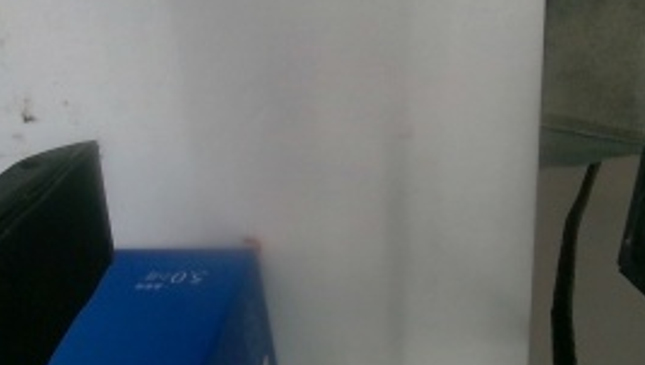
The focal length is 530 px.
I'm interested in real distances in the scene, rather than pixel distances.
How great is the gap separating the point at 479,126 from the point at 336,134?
6.6cm

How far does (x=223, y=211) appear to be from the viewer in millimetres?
278

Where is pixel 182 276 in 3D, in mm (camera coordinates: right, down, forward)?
(-70, 47, 265)

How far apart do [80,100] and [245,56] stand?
90mm

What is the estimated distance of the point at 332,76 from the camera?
0.790ft

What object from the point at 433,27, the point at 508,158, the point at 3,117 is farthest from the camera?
the point at 3,117

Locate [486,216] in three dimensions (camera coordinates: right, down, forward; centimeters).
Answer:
(8.0, 1.6, 26.0)

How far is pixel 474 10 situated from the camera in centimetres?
22.1

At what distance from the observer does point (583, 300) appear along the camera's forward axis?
3.607 ft

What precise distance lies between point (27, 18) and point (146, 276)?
0.460 feet

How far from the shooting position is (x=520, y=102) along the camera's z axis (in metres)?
0.23

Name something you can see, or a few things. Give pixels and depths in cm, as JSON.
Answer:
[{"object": "white sheet", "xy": [283, 71], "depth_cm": 24.2}, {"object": "blue box", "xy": [150, 349], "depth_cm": 21.8}]

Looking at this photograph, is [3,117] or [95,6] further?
[3,117]

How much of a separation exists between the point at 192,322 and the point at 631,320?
1136 mm

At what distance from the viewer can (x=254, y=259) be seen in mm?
281

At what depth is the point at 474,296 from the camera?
0.920 feet

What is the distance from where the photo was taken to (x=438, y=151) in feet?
0.82

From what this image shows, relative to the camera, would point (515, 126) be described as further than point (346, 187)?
No
